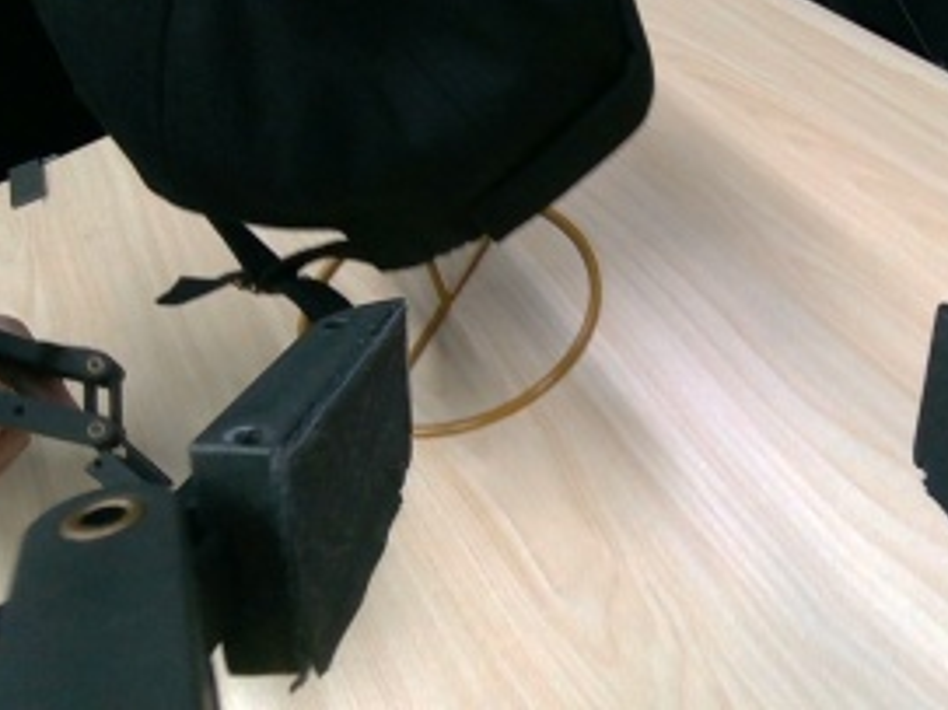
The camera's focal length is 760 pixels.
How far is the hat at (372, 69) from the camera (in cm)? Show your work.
Real span ≈ 17.0 cm
Endpoints: (64, 69), (648, 69)
Span in the image = 648 − 64 = 584 px
Depth = focal length × real span ÷ span in the image = 760 × 17.0 ÷ 584 = 22.1 cm
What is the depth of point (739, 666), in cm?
27.6
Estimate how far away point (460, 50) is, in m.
0.213
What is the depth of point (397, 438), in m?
0.089
